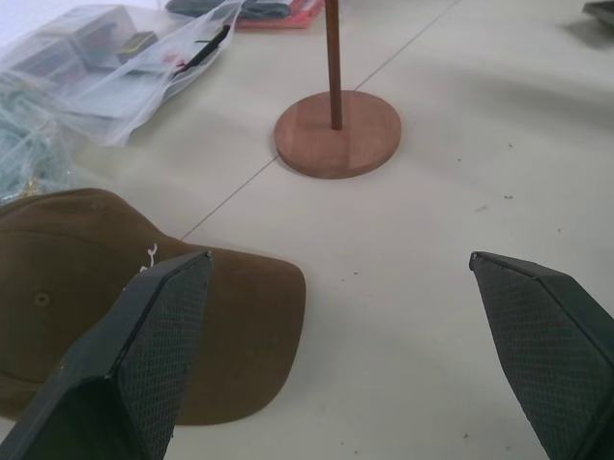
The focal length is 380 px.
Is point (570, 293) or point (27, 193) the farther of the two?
point (27, 193)

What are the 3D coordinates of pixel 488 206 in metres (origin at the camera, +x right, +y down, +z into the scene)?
(0.164, -0.021, 0.342)

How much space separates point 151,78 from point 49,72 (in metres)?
0.166

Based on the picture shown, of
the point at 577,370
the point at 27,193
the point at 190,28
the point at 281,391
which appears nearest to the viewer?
the point at 577,370

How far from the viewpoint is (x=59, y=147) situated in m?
0.370

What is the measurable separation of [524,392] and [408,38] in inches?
22.21

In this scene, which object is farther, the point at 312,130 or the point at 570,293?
the point at 312,130

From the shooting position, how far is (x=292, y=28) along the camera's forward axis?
1.928 ft

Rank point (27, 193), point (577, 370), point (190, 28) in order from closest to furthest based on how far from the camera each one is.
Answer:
point (577, 370) → point (27, 193) → point (190, 28)

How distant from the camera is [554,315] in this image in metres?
0.070

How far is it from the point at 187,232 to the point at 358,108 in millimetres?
233

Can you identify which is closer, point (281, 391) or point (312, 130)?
point (281, 391)

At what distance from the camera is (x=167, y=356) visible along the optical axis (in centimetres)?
7.3

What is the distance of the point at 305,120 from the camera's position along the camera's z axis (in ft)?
1.405

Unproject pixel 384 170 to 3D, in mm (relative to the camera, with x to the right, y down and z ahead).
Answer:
(79, -61, 390)

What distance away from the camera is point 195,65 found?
1.644ft

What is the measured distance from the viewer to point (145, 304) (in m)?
0.068

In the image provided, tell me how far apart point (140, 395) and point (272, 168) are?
35.8 cm

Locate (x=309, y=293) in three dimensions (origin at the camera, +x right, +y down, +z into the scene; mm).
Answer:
(2, 52, 311)

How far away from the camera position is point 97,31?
1.779 feet

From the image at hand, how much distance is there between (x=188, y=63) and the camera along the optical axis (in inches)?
19.53

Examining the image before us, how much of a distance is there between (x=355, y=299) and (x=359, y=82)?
0.311 m

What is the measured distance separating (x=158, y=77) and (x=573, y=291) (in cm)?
53.4
